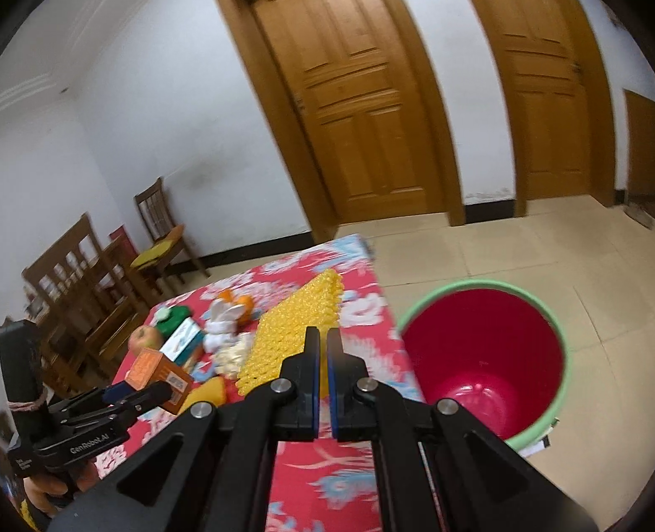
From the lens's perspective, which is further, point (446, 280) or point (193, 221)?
point (193, 221)

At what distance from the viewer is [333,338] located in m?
0.113

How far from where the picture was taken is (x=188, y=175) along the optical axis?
164.3cm

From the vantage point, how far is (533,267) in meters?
0.926

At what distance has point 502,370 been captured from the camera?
361 mm

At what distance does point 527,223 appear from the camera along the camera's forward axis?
3.872 ft

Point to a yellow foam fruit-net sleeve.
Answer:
(296, 322)

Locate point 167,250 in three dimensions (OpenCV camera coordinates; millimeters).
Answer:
(-1113, -113, 1553)

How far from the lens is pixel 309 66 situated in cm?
128.0

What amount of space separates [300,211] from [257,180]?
35.6cm

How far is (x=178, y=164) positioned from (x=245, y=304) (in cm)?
177.9

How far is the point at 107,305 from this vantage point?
837 mm

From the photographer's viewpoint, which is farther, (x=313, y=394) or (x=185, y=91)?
(x=185, y=91)

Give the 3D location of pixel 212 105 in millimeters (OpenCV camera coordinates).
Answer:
(-731, -1033, 1296)

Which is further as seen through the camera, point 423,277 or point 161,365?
point 423,277

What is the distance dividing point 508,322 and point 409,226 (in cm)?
135.0

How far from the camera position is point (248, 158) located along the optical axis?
4.892ft

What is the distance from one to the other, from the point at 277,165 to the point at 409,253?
94.2 cm
